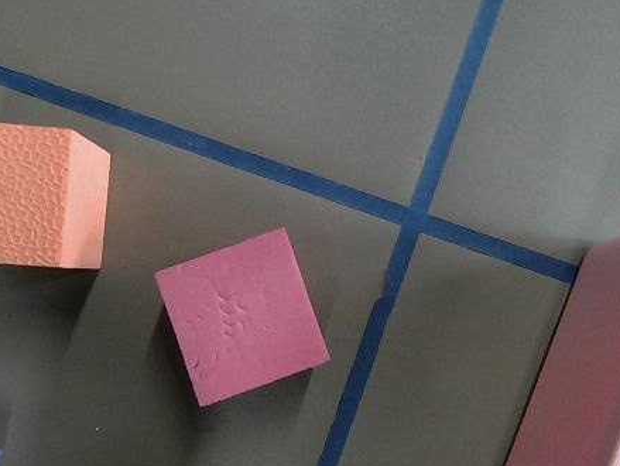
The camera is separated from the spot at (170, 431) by 33.1 centimeters.
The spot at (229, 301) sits 27.8 centimeters from the camera.
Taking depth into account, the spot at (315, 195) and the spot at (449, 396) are 12.5 centimeters apart.
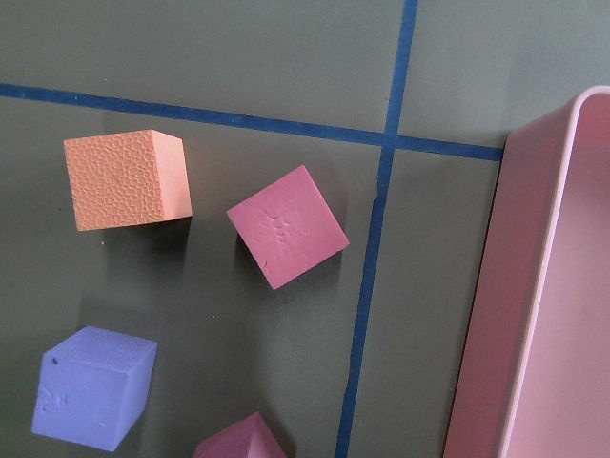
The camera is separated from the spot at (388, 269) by 35.0 centimeters.
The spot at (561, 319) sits 34.9 centimeters from the camera.
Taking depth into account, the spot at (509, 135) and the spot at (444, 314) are 14.7 centimeters apart.
